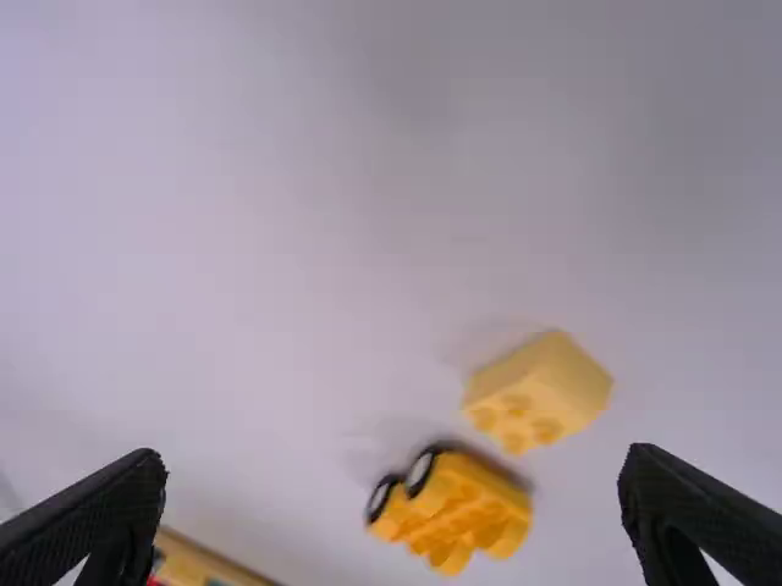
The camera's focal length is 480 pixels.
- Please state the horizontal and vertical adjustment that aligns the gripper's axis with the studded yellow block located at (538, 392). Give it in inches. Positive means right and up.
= 2, -1
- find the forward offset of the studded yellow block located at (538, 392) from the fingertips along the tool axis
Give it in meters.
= 0.06
